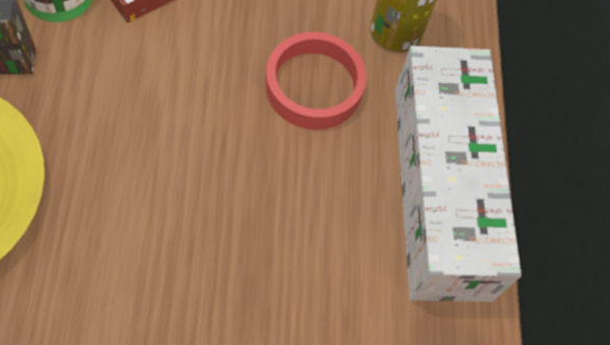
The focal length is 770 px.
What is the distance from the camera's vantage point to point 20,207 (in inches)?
24.82

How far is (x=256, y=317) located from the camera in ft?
2.053

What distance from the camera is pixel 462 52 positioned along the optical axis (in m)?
0.667

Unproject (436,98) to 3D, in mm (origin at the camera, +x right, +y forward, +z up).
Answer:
(110, 644, 62)

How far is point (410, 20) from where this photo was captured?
697 millimetres

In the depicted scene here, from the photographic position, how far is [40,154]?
2.114 feet

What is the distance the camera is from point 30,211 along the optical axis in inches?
24.53

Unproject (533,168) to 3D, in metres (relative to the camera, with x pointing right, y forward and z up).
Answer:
(0.390, 1.313, 0.007)

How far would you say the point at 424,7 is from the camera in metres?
0.683

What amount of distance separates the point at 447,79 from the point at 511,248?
0.155 meters

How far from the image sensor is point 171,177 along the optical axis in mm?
671

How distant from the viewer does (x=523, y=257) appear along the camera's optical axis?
4.360 ft

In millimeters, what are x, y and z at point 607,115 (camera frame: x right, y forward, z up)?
(412, 1047, 78)
